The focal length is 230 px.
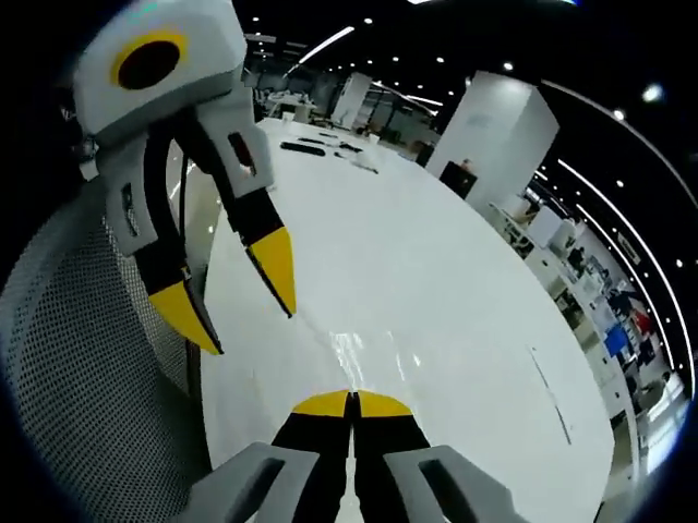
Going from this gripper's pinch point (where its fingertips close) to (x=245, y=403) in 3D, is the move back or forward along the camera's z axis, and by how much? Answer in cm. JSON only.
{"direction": "forward", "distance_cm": 3.3}

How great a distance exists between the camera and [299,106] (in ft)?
11.936

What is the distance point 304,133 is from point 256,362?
43.78 inches

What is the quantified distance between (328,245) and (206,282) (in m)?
0.196

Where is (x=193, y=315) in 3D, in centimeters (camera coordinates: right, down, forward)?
(-7.7, 1.8, 9.3)

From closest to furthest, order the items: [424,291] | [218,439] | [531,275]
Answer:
1. [218,439]
2. [424,291]
3. [531,275]

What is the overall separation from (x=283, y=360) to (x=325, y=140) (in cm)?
107.2

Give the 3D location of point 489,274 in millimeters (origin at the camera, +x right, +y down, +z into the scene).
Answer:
(387, -11, 561)

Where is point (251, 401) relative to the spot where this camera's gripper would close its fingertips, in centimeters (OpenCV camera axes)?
(-9.6, 5.1, 3.7)

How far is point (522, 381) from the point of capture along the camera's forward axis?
0.305 metres

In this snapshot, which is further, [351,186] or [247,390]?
[351,186]

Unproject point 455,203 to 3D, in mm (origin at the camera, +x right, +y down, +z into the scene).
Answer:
(533, -381, 1042)

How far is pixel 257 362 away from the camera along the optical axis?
192 millimetres

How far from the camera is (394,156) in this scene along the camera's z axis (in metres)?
1.359

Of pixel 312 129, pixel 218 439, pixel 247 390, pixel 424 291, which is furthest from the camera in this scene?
pixel 312 129

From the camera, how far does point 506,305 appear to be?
47.7 centimetres

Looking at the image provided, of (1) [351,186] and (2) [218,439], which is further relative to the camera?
(1) [351,186]

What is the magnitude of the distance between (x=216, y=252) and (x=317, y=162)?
0.522 m

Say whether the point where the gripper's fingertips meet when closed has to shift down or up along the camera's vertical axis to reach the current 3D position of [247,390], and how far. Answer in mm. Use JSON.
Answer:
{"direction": "down", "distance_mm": 43}

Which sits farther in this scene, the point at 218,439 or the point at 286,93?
the point at 286,93

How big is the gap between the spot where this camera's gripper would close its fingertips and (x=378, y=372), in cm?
11.9

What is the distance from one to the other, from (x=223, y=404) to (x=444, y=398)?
0.241m

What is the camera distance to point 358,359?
0.781 feet

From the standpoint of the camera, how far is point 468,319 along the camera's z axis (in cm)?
36.8

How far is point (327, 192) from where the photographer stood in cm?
51.2

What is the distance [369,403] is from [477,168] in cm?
269.1

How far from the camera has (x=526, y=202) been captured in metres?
1.791
